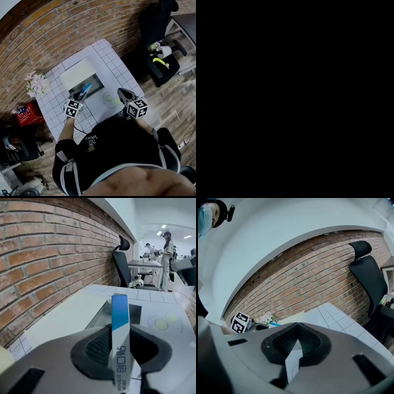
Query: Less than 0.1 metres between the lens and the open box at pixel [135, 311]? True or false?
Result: false
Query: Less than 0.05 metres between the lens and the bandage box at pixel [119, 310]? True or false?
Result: false
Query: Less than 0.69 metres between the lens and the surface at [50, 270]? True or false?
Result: true
